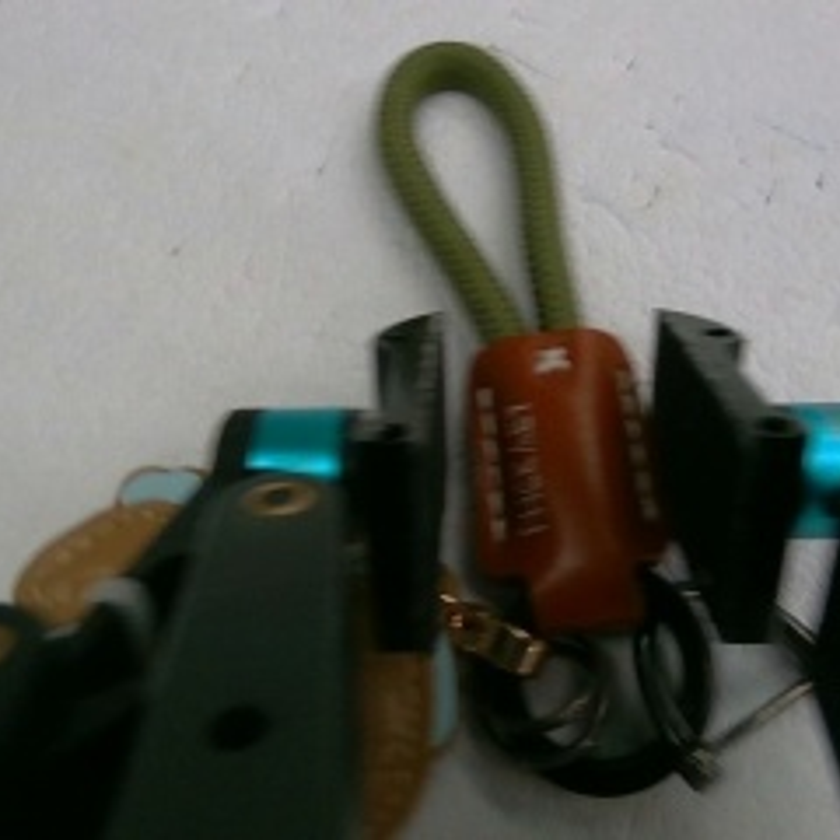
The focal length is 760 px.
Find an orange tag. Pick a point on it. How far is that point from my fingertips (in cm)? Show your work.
Where the fingertips would meet: at (549, 463), depth ≈ 11.2 cm
Orange tag: at (568, 533), depth ≈ 9.2 cm
Forward = object depth − fingertip depth = 9.2 − 11.2 = -2.0 cm
Right of the fingertips ≈ 0.1 cm
Down from the fingertips ≈ 0.7 cm
Total distance = √(forward² + right² + down²) = √((-2.0)² + 0.1² + 0.7²) = 2.1 cm
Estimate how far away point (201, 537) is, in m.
0.067
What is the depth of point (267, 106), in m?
0.134
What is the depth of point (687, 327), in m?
0.097
